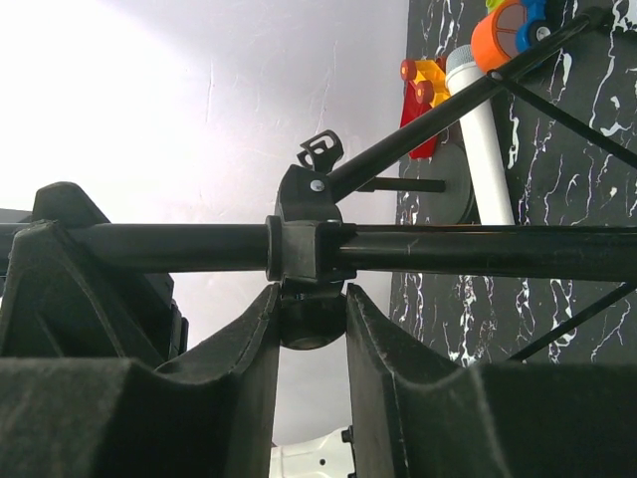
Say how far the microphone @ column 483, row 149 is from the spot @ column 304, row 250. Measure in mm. 348 mm
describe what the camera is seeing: Black gripper fingers meet at a clamp joining black rods, with a microphone and some colourful toy-like items on a dark, white-veined surface behind.
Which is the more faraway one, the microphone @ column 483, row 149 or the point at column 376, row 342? the microphone @ column 483, row 149
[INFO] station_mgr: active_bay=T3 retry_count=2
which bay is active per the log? T3
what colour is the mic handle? The mic handle is white.
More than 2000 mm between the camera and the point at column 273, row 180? no
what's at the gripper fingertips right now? black rounded end of a rod clamp
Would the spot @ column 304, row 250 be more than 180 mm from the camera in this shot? no
